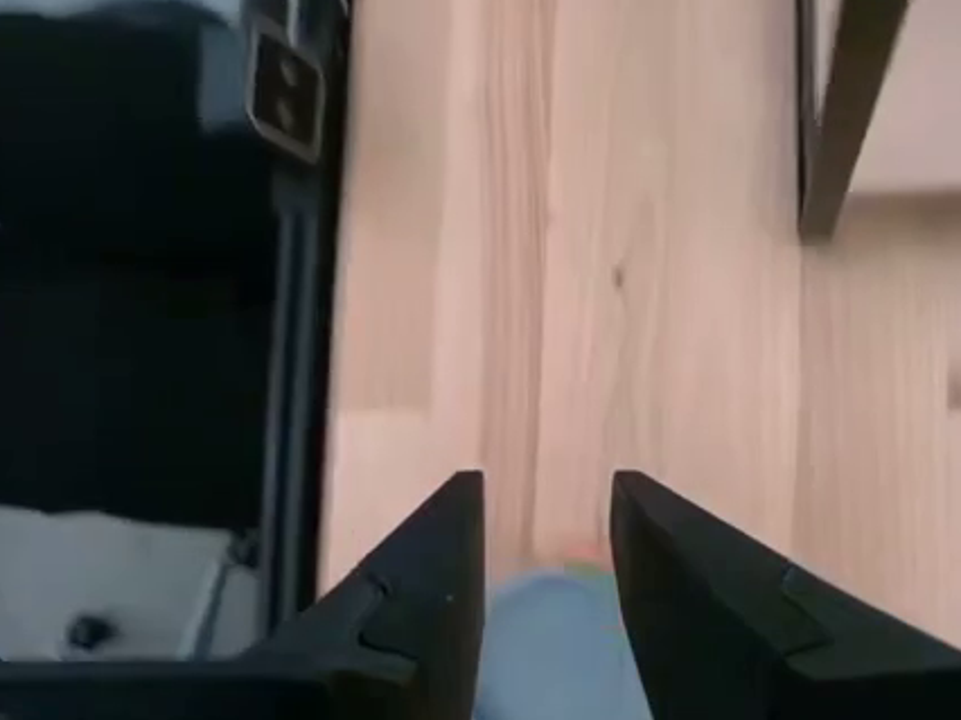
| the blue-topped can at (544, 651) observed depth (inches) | 8.6 |
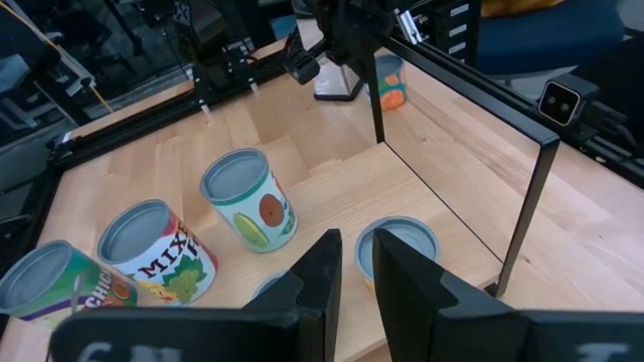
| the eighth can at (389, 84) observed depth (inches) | 19.5 |
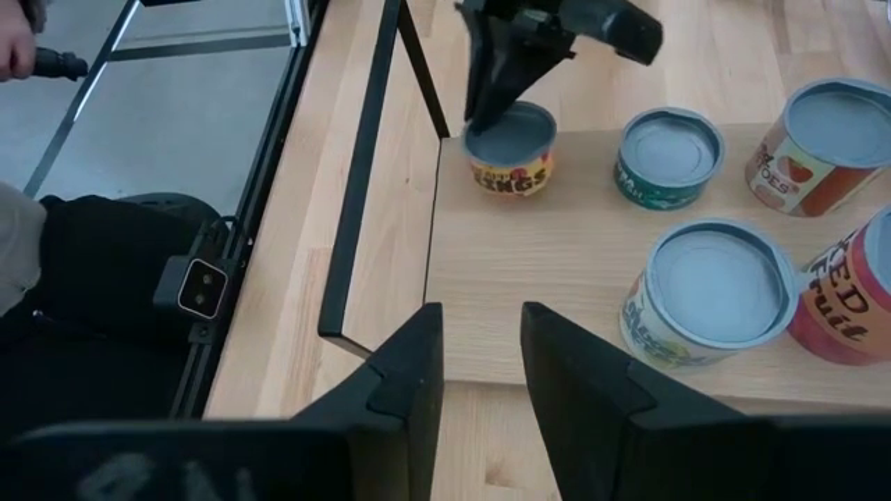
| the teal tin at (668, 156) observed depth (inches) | 12.1 |
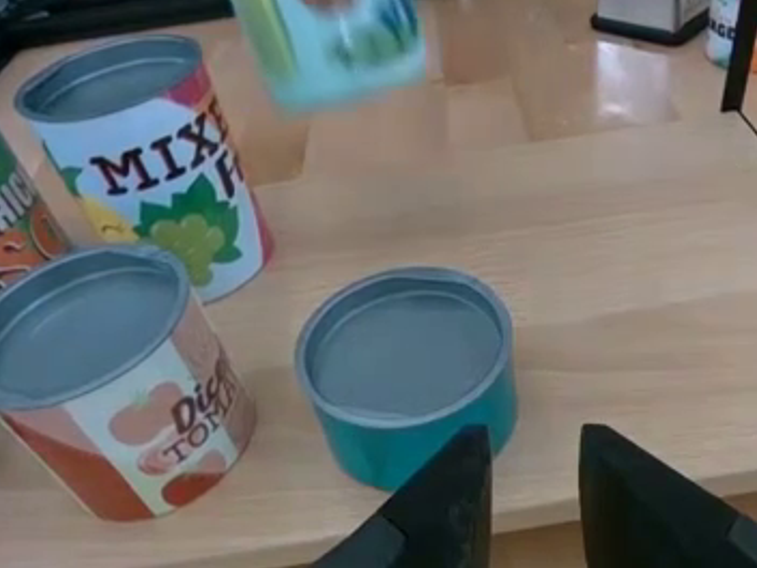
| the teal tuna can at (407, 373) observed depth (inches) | 8.1 |
